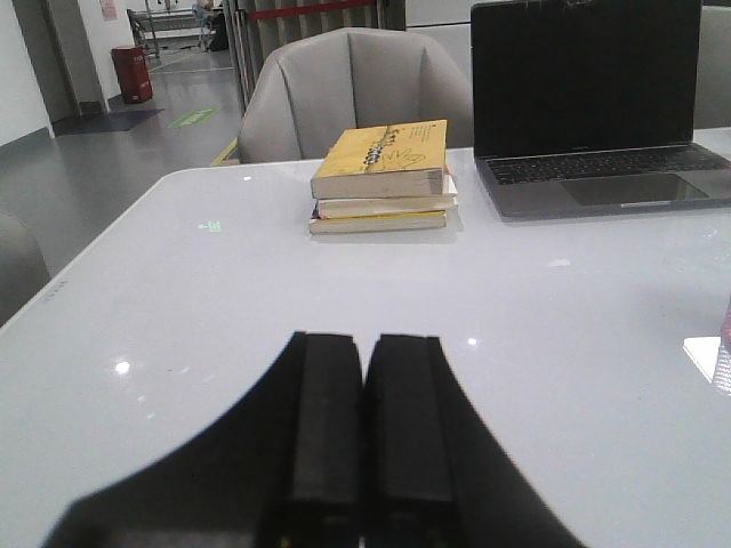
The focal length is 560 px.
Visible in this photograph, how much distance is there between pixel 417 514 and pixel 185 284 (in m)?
0.515

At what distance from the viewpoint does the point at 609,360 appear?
0.393 metres

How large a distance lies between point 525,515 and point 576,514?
0.255 metres

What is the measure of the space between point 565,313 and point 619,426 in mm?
125

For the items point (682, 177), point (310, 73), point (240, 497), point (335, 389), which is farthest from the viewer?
point (310, 73)

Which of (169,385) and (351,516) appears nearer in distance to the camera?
(351,516)

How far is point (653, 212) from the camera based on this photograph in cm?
60.4

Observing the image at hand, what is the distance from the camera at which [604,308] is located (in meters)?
0.449

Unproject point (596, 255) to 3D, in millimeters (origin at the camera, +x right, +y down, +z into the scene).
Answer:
(218, 6, 532)

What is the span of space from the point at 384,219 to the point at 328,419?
537 millimetres

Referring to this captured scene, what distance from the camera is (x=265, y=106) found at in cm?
108.2

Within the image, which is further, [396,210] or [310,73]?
[310,73]

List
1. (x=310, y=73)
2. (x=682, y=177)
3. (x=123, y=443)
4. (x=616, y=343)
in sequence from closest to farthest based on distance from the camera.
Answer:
(x=123, y=443) < (x=616, y=343) < (x=682, y=177) < (x=310, y=73)

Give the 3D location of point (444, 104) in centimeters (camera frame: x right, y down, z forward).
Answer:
(15.3, -28.1, 109.3)

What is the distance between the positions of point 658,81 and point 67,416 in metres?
0.788

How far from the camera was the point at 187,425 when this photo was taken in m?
0.370

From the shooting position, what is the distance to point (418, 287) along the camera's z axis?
0.507 metres

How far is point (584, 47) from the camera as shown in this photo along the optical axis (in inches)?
29.85

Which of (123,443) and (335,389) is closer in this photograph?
(335,389)

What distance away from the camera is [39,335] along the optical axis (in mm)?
487

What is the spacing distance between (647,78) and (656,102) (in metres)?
0.036

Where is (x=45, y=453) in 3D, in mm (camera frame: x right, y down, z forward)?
(-203, 130, 357)

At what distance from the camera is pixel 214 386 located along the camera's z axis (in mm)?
404
